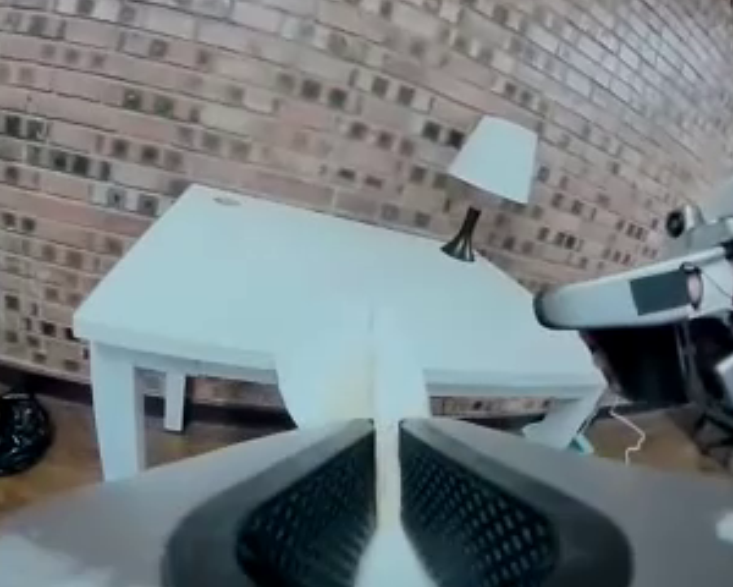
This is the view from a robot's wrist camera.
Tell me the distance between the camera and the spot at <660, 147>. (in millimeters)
1110 millimeters
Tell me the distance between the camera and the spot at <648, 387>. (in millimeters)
203 millimeters
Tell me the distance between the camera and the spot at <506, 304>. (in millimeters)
724 millimeters
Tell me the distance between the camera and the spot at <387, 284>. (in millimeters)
636 millimeters
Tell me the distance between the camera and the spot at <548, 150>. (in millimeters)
1005 millimeters
